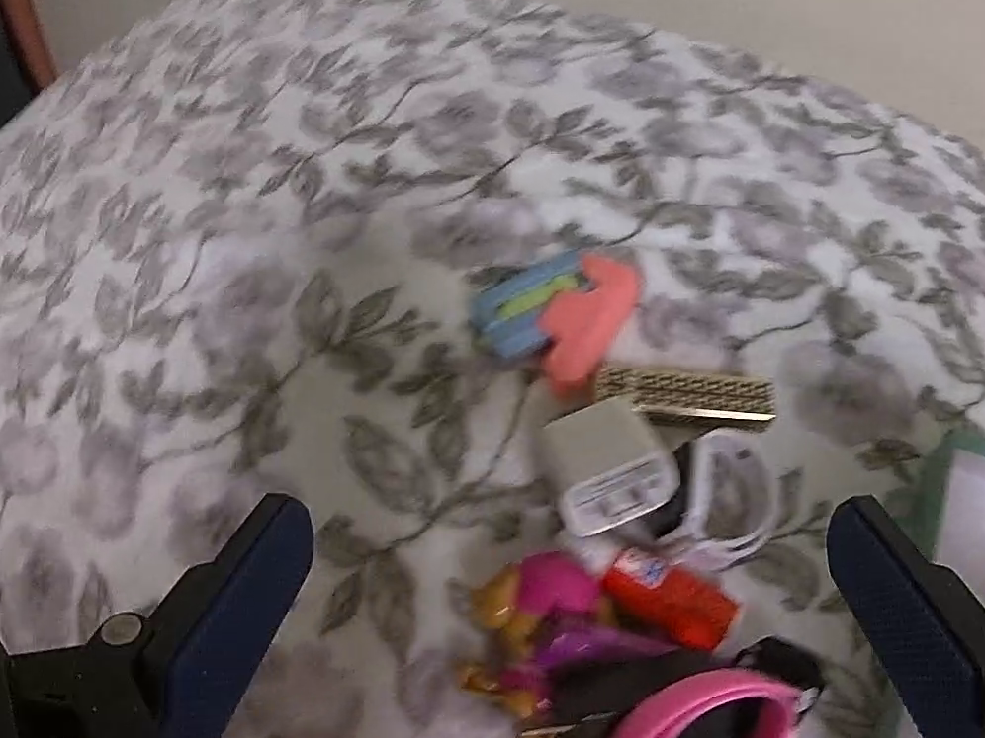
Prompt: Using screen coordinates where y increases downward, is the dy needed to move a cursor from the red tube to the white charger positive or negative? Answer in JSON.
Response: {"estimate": "negative"}

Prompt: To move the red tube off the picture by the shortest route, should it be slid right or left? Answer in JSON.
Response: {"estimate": "right"}

